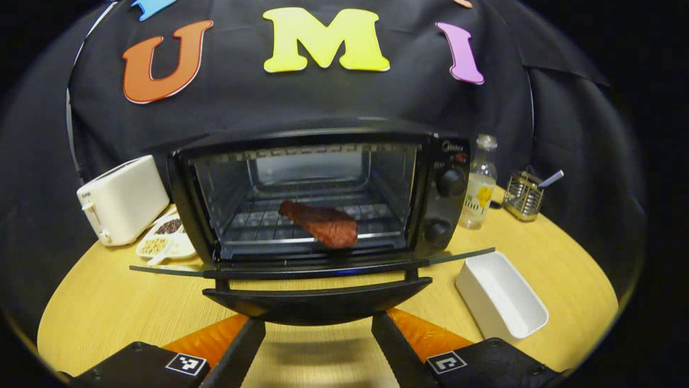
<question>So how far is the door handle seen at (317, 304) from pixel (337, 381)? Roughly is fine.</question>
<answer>13 centimetres</answer>
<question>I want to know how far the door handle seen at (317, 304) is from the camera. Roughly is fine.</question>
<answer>9 centimetres</answer>
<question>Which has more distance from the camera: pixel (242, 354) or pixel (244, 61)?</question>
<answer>pixel (244, 61)</answer>
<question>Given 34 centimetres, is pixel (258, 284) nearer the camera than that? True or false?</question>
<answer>true</answer>
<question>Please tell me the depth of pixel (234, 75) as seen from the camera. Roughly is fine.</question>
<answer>45 centimetres</answer>
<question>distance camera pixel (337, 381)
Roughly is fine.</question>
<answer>13 centimetres</answer>
